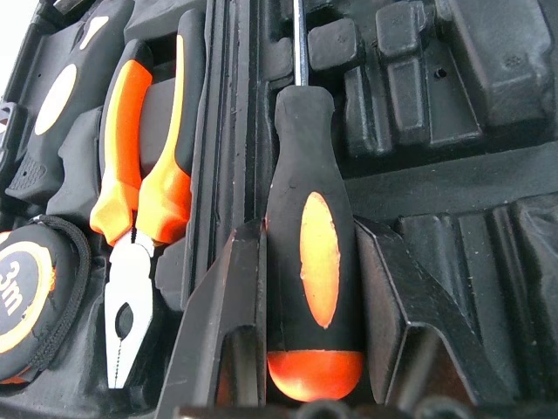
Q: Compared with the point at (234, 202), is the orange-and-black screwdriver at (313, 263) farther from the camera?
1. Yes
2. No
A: 2.
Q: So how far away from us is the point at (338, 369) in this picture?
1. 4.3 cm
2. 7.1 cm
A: 2.
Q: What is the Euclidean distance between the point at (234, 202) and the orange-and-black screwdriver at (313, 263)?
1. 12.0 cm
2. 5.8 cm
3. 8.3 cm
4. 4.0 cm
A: 4.
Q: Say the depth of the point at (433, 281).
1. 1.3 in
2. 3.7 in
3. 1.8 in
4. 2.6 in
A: 4.
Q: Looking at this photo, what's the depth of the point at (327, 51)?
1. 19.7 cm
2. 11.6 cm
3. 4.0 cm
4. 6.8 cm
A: 2.
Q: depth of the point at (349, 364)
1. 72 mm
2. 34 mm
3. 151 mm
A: 1.
